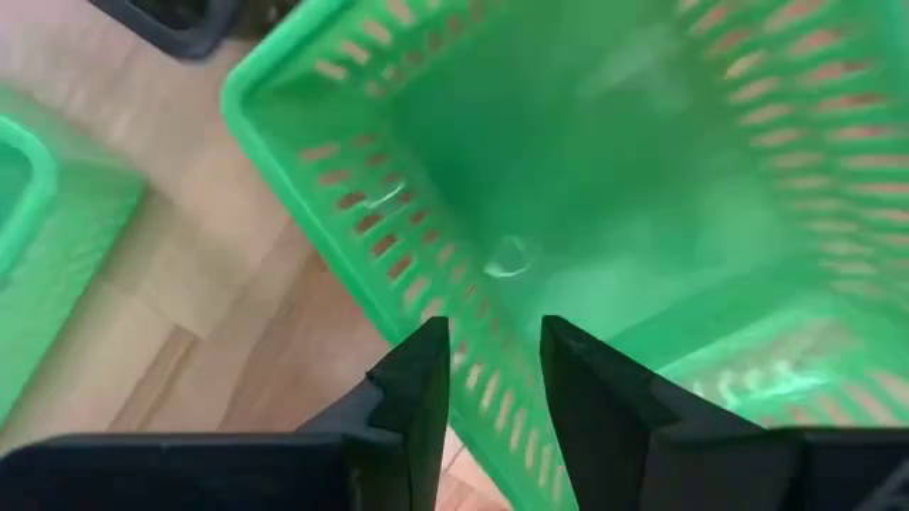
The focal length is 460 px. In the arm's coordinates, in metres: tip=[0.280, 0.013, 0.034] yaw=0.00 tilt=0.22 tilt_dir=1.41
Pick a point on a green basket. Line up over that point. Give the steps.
Green basket: at (614, 163)
Where the gripper would land: (485, 302)
Gap right in the picture: about 0.042 m
Gap up in the picture: about 0.044 m
Picture right, in the arm's axes = (cos(yaw), sin(yaw)) = (cos(0.00), sin(0.00)) = (1.000, 0.000)
Picture up, in the arm's axes = (-sin(yaw), cos(yaw)) = (0.000, 1.000)
Move = gap right * picture right + gap up * picture up = 0.042 * (1.000, 0.000) + 0.044 * (0.000, 1.000) = (0.042, 0.044) m
New position = tip + move = (0.280, 0.013) + (0.042, 0.044) = (0.322, 0.057) m
Distance to move = sqrt(0.042^2 + 0.044^2) = 0.061 m
Lined up to begin with (within 0.02 m)? 0.061 >= 0.02, so no
